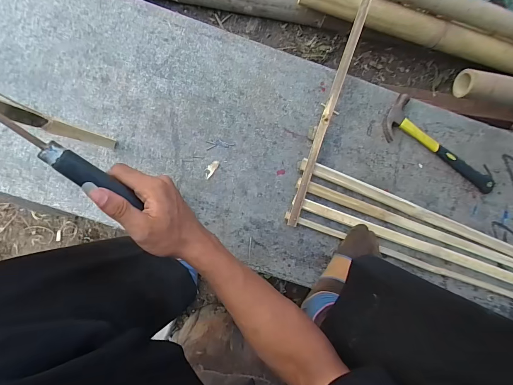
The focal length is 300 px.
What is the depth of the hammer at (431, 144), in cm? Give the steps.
Edge pixels: (394, 101), (490, 192)
Real size across the line of sight: about 28.1 cm
Size in the image = sqrt((490 - 394)^2 + (192 - 101)^2) = 132 px
Distance from the camera = focal length * real size / size in the image = 300 * 28.1 / 132 = 63.9 cm
